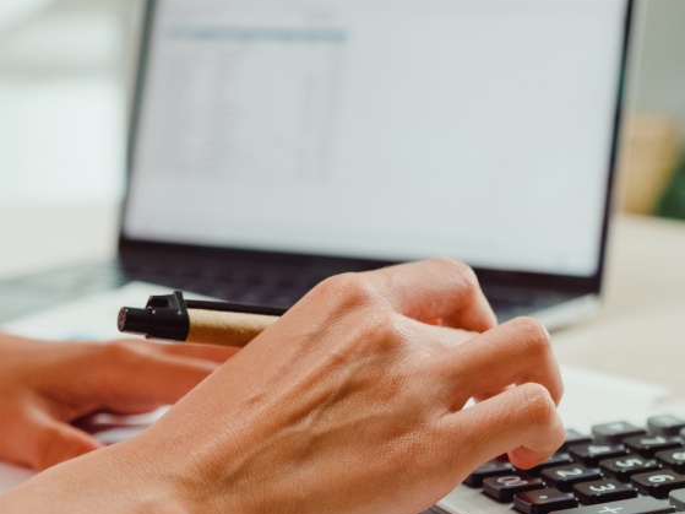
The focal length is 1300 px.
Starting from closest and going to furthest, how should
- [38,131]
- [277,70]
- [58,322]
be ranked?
[58,322], [277,70], [38,131]

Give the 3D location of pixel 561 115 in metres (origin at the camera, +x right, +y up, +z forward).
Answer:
(0.15, 0.09, 0.87)

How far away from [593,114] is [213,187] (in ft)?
0.92

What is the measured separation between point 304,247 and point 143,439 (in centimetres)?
51

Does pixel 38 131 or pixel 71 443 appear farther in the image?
pixel 38 131

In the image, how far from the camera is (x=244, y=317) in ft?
1.60

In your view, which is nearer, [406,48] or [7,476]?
[7,476]

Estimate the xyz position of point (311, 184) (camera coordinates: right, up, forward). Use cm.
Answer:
(-2, 5, 93)

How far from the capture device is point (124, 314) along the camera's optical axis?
46cm

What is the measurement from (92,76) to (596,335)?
1604mm

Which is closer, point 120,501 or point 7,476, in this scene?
point 120,501

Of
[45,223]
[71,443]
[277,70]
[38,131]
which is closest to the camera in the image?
[71,443]

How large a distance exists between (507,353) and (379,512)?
7 cm

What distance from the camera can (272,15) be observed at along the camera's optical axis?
95 cm

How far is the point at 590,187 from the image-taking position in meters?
0.85

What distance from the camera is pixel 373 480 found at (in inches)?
16.4

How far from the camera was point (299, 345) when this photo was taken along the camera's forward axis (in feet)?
1.43

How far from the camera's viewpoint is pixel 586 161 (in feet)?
2.81

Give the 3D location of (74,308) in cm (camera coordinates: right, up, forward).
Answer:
(-17, -3, 82)

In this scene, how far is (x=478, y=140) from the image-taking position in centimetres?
88

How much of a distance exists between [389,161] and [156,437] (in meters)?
0.52

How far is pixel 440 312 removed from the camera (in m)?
0.49

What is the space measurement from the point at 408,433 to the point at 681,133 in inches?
101
